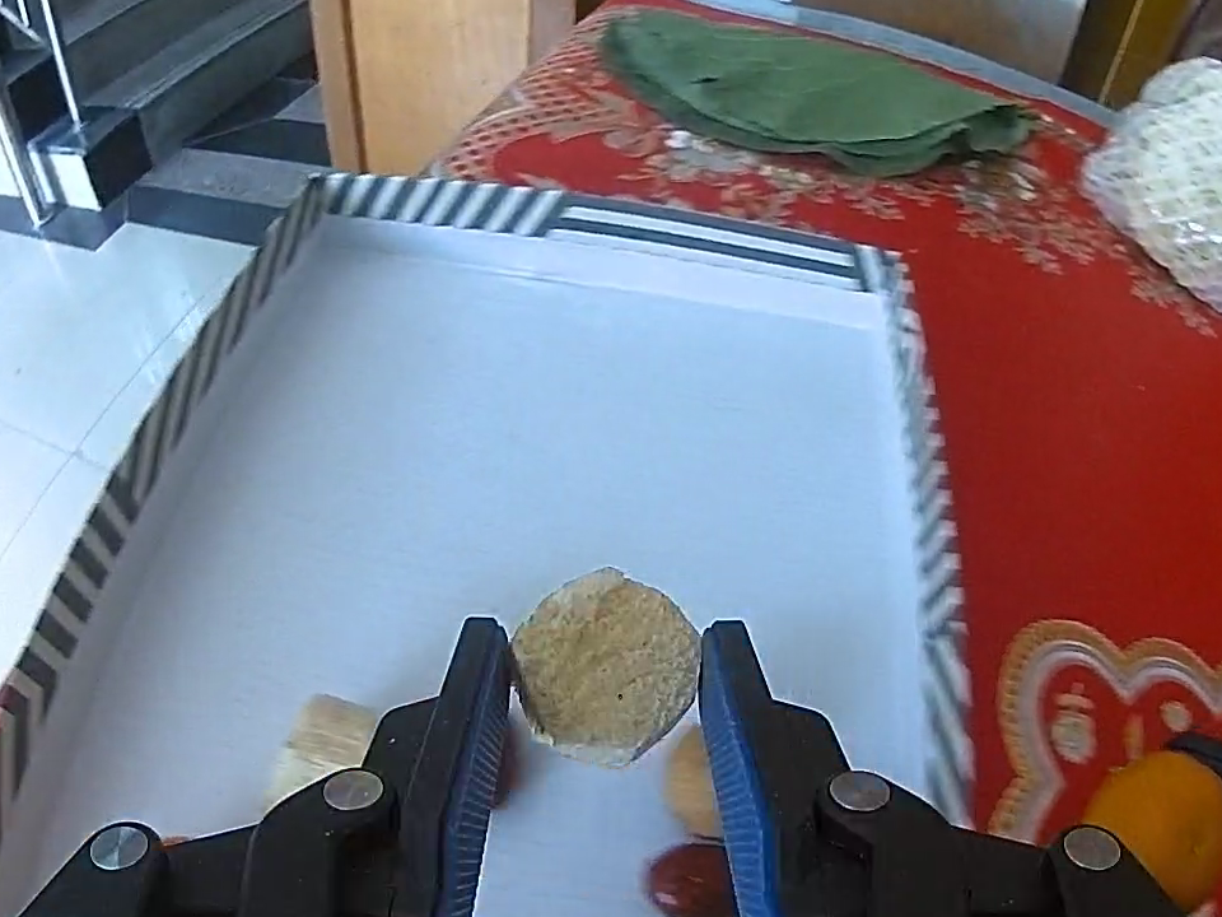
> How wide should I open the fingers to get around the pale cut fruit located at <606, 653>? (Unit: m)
0.030 metres
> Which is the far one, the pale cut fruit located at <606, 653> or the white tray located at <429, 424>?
the white tray
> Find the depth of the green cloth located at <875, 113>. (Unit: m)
0.372 metres
